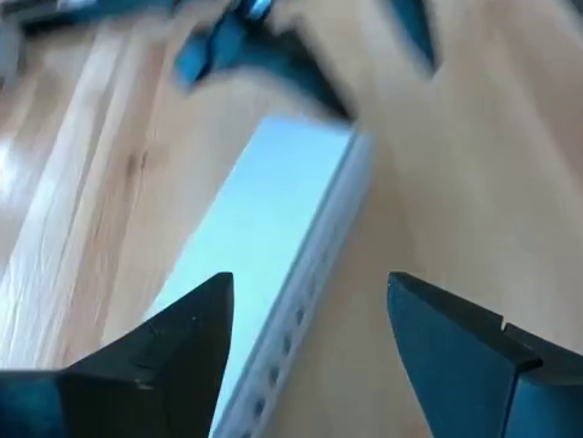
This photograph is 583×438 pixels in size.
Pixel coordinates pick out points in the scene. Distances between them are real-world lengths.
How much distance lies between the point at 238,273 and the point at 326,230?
47 mm

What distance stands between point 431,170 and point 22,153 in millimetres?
331

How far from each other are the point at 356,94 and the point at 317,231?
150mm

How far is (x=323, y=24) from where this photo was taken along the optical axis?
34.6 cm

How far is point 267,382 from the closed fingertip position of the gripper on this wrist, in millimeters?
82

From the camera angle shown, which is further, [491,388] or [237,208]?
[237,208]

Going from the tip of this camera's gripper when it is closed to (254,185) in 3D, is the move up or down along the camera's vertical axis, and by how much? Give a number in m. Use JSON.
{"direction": "up", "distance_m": 0.037}

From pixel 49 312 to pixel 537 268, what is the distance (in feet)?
0.92

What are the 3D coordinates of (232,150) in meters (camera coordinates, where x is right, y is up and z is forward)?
(-0.043, 0.050, 0.284)

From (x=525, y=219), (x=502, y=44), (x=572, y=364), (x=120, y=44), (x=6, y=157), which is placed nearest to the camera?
(x=572, y=364)

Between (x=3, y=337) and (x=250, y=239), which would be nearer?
(x=250, y=239)

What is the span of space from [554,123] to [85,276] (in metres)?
0.31

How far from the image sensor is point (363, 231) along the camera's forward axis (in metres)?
0.23

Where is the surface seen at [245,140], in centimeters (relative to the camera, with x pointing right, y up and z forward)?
(-3.3, 5.7, 28.7)

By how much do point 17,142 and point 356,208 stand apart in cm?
30.7

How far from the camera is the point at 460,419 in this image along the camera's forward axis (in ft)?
0.24

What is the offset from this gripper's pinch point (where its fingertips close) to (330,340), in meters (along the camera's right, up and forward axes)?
(0.015, -0.042, 0.091)

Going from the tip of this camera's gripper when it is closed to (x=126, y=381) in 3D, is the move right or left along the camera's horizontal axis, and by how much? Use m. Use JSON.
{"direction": "left", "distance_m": 0.025}

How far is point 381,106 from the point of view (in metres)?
0.28

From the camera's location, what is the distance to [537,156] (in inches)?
9.28

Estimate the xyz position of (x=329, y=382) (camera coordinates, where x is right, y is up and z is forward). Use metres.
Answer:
(0.018, -0.079, 0.190)

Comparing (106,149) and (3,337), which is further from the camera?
(106,149)

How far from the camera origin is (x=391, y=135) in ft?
0.87

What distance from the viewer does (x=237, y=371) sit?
0.499 ft

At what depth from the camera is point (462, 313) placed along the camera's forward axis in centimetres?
7.9

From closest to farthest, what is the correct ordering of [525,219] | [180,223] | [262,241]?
[262,241] < [525,219] < [180,223]

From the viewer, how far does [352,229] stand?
0.761 feet
